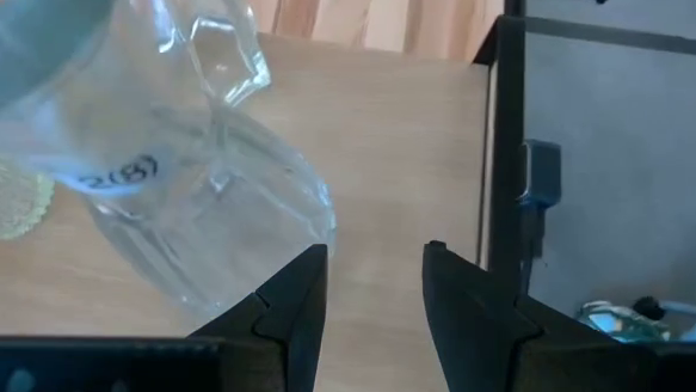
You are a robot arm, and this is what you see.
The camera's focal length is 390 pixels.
By my estimate, the point at (641, 218) is 122.0 cm from the camera.
Seen from the camera, of the point at (228, 91) and the point at (665, 167) the further one is the point at (665, 167).
The point at (641, 218) and the point at (665, 167) sit about 21.1 cm from each other.
Comparing how far the point at (671, 251) and the point at (382, 317) are from the camera, the nearer is the point at (382, 317).
The depth at the point at (604, 286) is 115.1 cm.
The point at (535, 326) appears at a camera distance of 6.2 cm.
